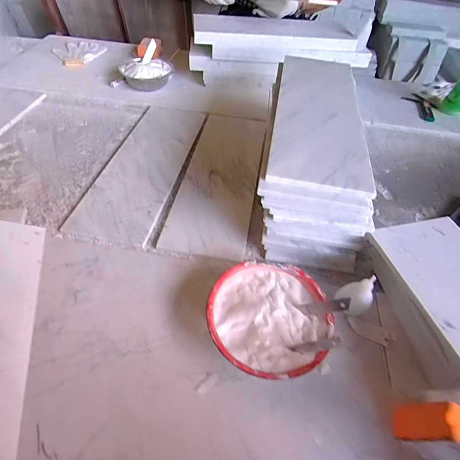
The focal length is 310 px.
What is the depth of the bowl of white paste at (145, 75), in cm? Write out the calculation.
Endpoints: (118, 70), (173, 71)
Real size ≈ 15.6 cm
Apparent size = √((173 - 118)² + (71 - 70)²) = 55 px
Depth = focal length × real size / apparent size = 310 × 15.6 / 55 = 87.9 cm
